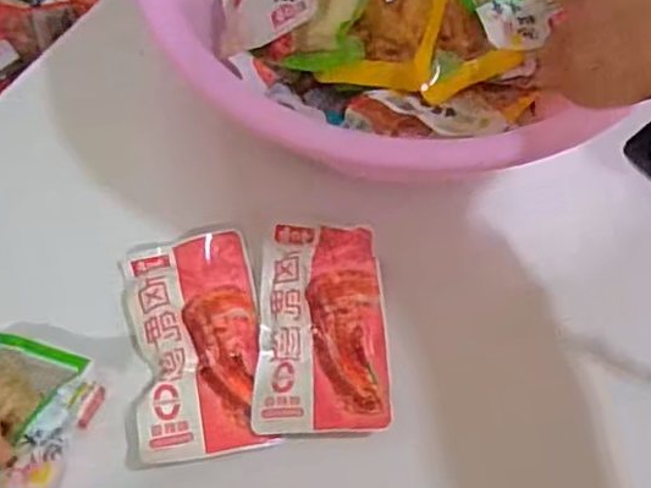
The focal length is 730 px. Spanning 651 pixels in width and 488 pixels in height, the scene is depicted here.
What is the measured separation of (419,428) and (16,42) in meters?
0.542

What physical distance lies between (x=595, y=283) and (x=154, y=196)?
0.300m

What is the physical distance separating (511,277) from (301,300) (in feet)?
0.432

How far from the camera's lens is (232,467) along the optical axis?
15.76 inches

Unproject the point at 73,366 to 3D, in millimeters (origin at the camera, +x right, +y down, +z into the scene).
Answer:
(-139, 69, 417)

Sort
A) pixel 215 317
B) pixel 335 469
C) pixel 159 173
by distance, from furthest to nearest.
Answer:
1. pixel 159 173
2. pixel 215 317
3. pixel 335 469

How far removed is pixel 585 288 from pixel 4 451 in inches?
14.31

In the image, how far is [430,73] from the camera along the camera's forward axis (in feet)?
1.529

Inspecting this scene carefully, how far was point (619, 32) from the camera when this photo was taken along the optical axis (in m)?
0.357

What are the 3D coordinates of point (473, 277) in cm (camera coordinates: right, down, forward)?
(9.2, 2.1, 44.4)

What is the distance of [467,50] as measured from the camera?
0.469 m

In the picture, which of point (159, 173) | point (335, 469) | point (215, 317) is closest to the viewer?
point (335, 469)

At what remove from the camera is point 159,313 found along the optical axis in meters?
0.439

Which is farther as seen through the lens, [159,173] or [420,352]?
[159,173]

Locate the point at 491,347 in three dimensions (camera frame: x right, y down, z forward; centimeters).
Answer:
(10.0, 6.3, 42.9)

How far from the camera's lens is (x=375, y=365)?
42.4 cm

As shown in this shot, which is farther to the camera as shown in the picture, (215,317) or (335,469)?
(215,317)

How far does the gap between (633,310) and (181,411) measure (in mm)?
295

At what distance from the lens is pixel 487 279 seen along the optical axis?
1.456 ft

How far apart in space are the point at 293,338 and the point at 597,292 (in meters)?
0.209

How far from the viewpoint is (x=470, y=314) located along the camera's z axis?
0.435 m

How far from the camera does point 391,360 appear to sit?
1.396ft

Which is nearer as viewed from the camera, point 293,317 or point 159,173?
point 293,317
